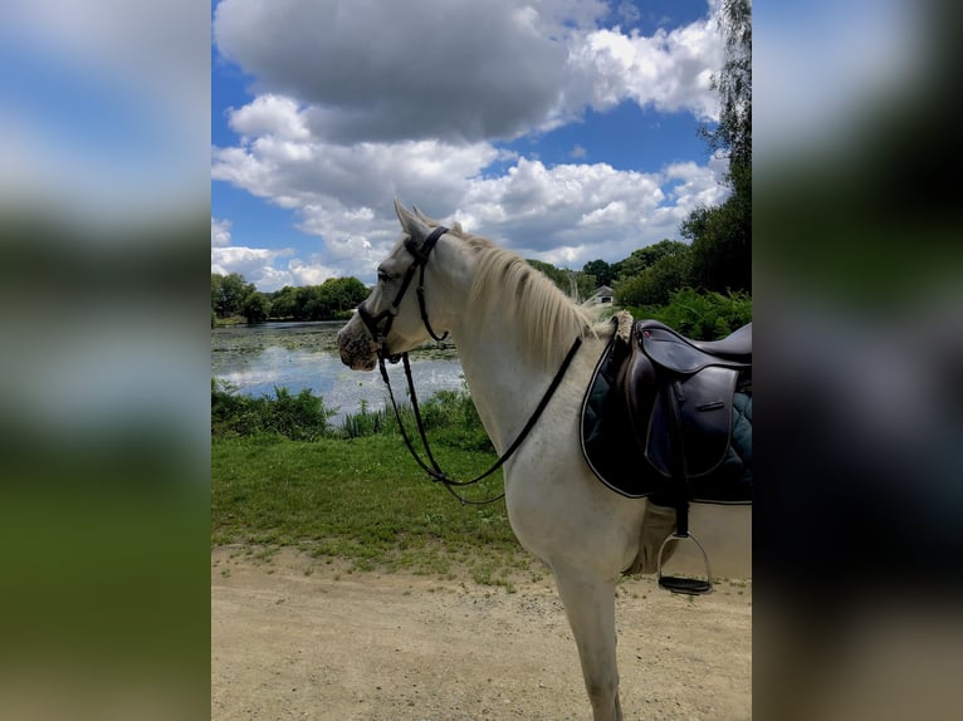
| depth reading for the brown leather saddle | 160cm |
| longest side of the brown leather saddle | 72cm |
| the brown leather saddle width (real) | 45cm |
| the stirrup at 680,580 ↔ the brown leather saddle at 671,421 distance | 45cm |
